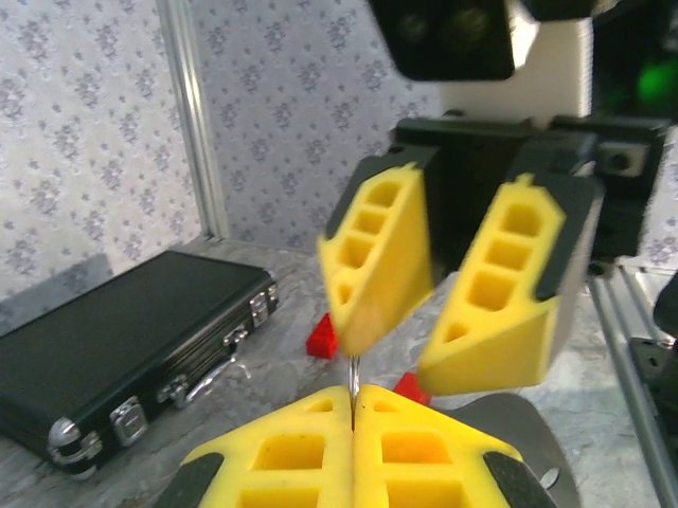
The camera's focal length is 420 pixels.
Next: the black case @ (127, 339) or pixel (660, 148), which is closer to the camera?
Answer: pixel (660, 148)
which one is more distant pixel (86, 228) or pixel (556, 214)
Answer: pixel (86, 228)
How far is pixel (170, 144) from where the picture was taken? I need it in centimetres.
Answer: around 78.3 cm
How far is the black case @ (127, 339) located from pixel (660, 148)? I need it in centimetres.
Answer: around 45.8 cm
